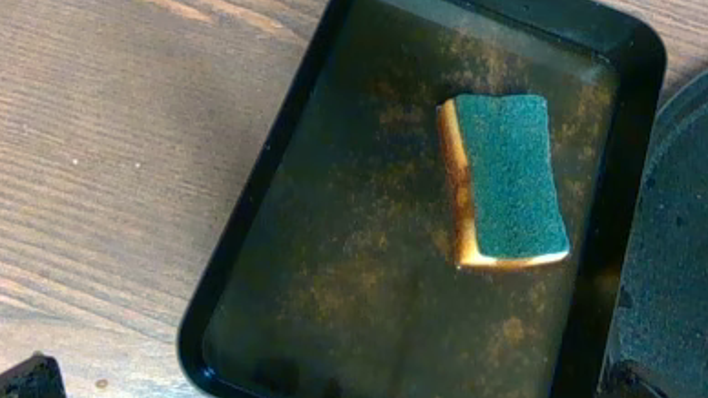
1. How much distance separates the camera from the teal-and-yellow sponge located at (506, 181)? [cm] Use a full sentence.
The teal-and-yellow sponge located at (506, 181) sits 30.7 centimeters from the camera.
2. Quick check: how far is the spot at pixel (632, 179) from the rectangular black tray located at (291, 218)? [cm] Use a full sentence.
The Euclidean distance from the spot at pixel (632, 179) to the rectangular black tray located at (291, 218) measures 18.1 centimeters.
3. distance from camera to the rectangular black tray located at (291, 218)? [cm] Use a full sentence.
The rectangular black tray located at (291, 218) has a depth from the camera of 31.3 centimeters.
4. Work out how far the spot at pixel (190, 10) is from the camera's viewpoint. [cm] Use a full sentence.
Judging by eye, the spot at pixel (190, 10) is 34.4 centimeters from the camera.
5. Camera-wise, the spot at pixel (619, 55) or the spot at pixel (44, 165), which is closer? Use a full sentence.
Of the spot at pixel (619, 55) and the spot at pixel (44, 165), the one in front from the camera's view is the spot at pixel (44, 165).
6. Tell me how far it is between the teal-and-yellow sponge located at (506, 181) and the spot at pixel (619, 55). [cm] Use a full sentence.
Measured point to point, the teal-and-yellow sponge located at (506, 181) and the spot at pixel (619, 55) are 11.9 centimeters apart.
